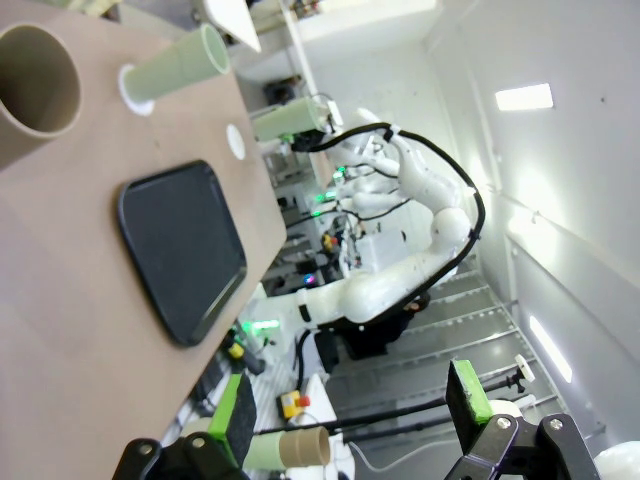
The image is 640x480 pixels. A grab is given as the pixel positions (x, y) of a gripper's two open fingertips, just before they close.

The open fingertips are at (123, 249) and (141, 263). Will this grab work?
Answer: No

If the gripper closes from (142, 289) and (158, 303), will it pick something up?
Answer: No

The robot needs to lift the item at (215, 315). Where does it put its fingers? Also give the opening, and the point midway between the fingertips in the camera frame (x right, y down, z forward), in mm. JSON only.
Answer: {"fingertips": [[135, 287], [148, 269]], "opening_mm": 43, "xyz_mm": [-240, 43, 454]}

